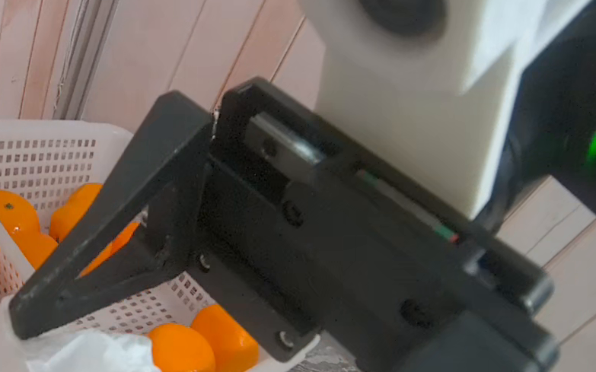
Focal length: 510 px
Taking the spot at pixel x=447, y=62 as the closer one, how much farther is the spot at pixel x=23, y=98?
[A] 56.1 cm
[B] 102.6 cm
[A] 56.1 cm
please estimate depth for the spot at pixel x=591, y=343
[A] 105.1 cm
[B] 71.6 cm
[B] 71.6 cm
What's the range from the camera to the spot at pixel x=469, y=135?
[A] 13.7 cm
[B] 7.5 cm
[A] 13.7 cm
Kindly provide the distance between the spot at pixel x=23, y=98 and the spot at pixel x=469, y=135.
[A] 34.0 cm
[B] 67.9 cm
[B] 67.9 cm
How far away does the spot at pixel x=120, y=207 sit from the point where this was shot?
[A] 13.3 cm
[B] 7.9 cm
[A] 13.3 cm
